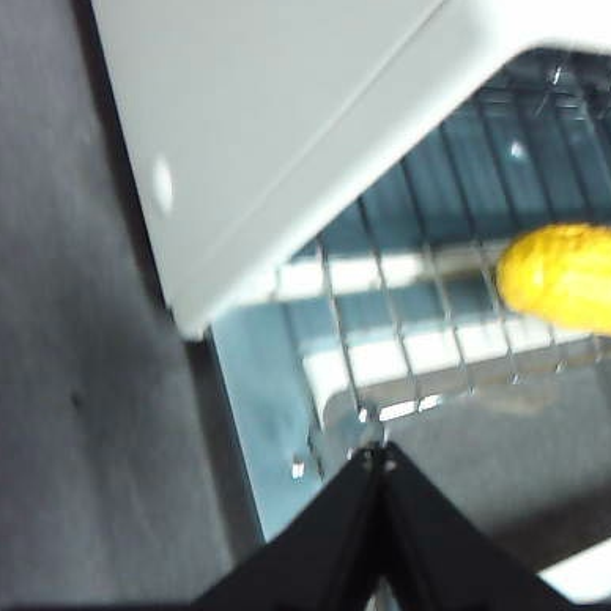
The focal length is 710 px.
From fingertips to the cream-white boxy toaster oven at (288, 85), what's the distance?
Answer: Approx. 8.9 cm
